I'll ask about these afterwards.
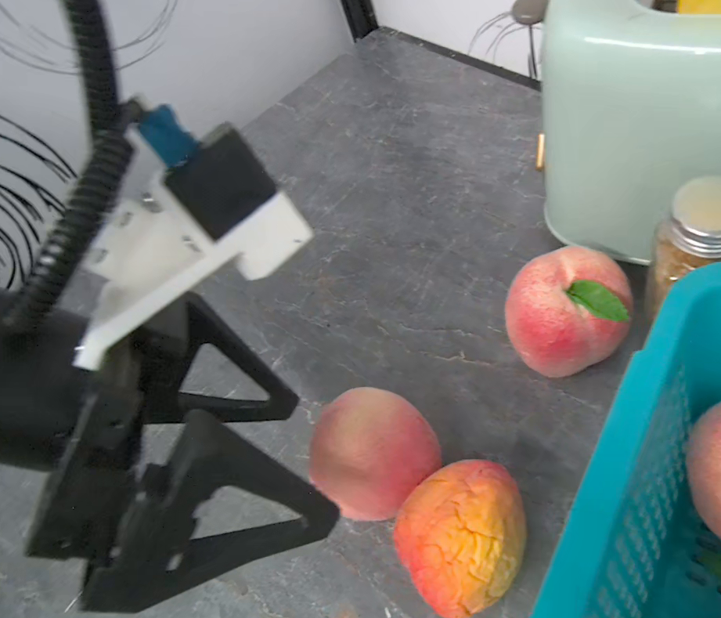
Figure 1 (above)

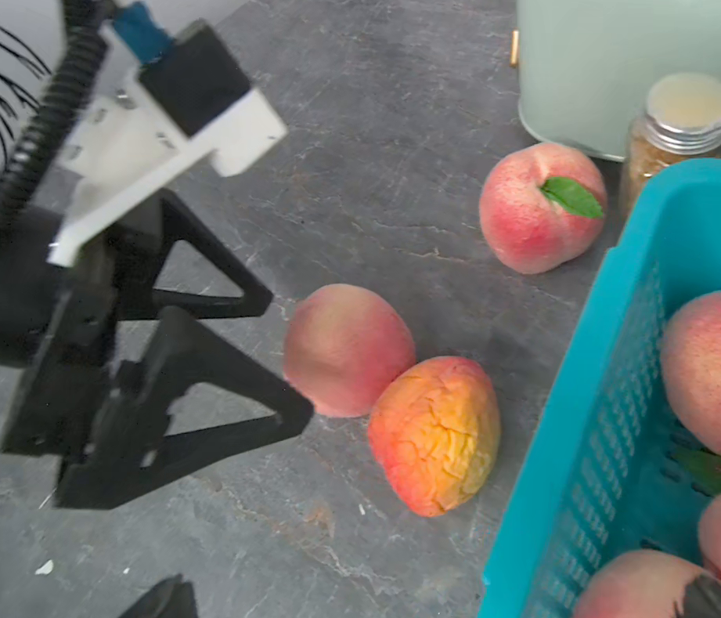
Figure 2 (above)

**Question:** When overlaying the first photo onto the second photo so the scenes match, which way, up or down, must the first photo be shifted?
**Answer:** up

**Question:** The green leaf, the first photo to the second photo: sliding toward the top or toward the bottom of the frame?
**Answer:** toward the top

